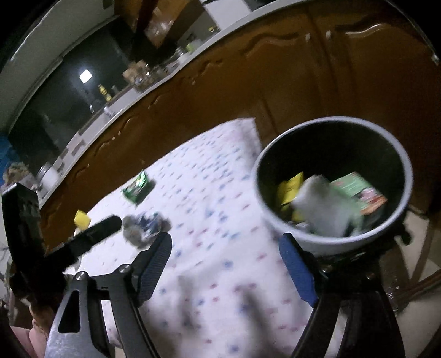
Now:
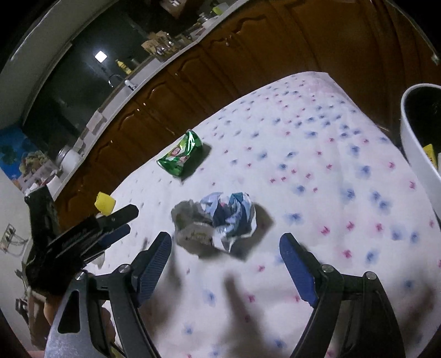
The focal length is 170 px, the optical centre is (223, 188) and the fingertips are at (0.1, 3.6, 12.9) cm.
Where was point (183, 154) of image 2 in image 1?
[138, 187]
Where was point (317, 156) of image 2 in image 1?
[202, 191]
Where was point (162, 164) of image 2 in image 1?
[124, 193]
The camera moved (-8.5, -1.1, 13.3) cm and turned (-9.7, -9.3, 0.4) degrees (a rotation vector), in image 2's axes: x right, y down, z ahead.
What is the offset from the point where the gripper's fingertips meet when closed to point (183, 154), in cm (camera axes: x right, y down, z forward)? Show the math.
Match in image 1: (138, 187)
Lens distortion: too large to triangulate
Depth by eye ~ 28.0 cm
Right of the camera ~ -6.8 cm
Down from the camera ~ -5.9 cm
From the fingertips = (right, down, depth) - fingertips = (-6.8, -5.9, 28.0) - (0.1, 3.6, 12.9) = (-6.9, -9.5, 15.1) cm
Between the fingers? no
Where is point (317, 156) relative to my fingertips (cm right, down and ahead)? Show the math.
Match in image 1: (202, 191)
Lens distortion: too large to triangulate
Depth by eye ~ 15.2 cm
Right of the camera ~ 9.5 cm
Down from the camera ~ -3.3 cm
From the fingertips = (right, down, depth) - fingertips = (9.5, -3.3, 15.2) - (0.1, 3.6, 12.9) = (9.4, -6.9, 2.3) cm
Between the fingers? no
